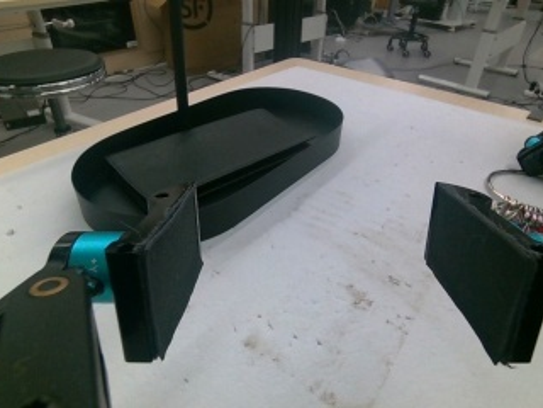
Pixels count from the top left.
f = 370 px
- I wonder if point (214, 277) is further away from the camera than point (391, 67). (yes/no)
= no
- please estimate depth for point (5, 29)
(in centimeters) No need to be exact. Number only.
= 158
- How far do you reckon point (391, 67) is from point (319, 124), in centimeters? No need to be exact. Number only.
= 279
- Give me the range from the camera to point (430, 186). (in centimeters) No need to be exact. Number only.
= 35
